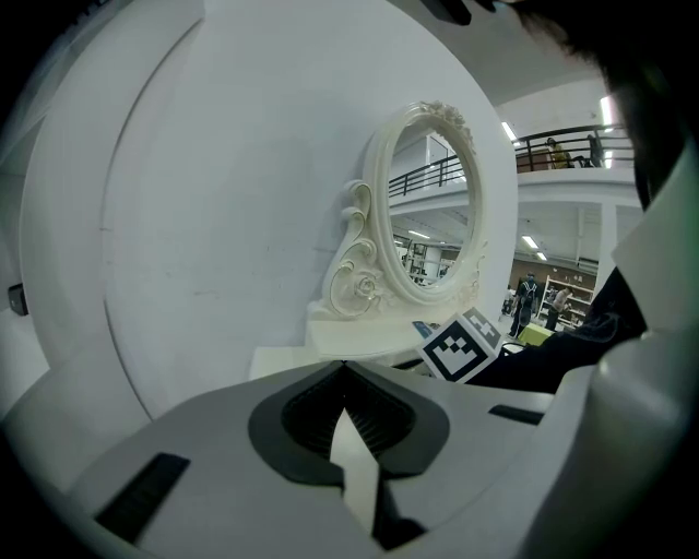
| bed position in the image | not visible |
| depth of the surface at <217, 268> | 0.32 m |
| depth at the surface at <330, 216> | 0.38 m |
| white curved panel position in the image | <251, 198> |
